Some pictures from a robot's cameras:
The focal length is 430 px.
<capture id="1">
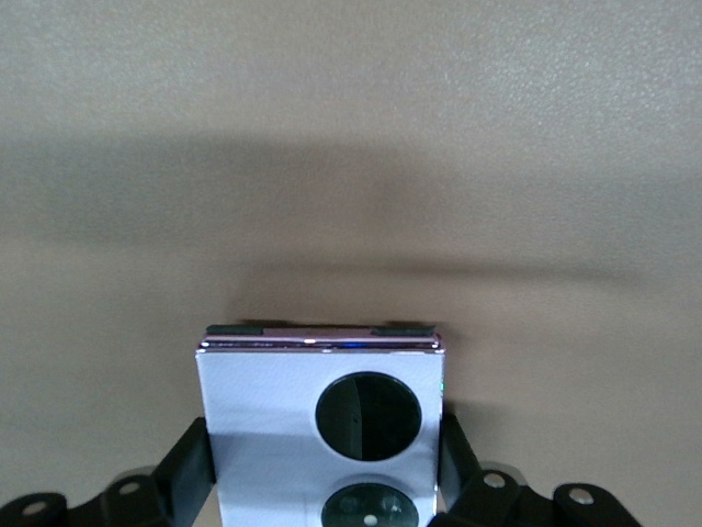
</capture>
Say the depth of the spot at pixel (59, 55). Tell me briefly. It's about 117 mm away.
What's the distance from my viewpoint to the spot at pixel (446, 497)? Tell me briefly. Approximately 131 mm.
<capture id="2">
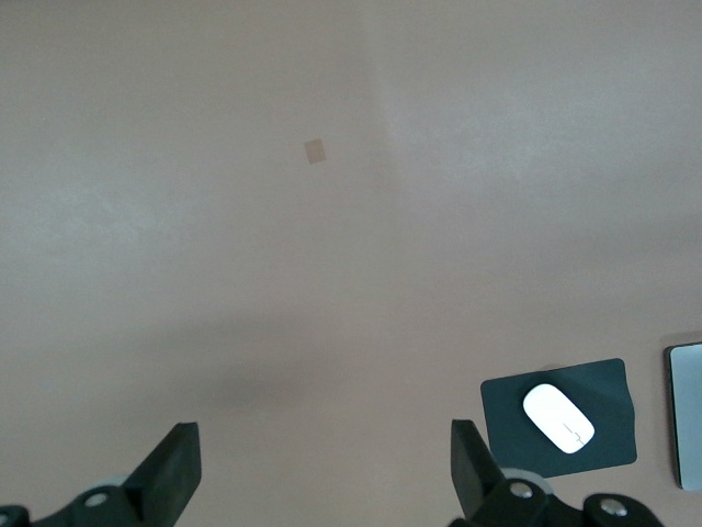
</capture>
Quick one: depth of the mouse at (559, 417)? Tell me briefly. Around 589 mm.
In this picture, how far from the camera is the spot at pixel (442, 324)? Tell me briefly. Somewhere near 599 mm.
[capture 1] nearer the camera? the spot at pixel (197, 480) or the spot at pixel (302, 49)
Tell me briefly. Closer: the spot at pixel (302, 49)
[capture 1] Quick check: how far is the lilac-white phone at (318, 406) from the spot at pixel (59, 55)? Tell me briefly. roughly 125 mm
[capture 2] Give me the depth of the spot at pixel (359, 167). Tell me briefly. Depth: 578 mm.
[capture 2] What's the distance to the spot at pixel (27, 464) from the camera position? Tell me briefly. The spot at pixel (27, 464) sits about 629 mm away.
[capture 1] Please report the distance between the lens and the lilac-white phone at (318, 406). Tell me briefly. Roughly 133 mm.
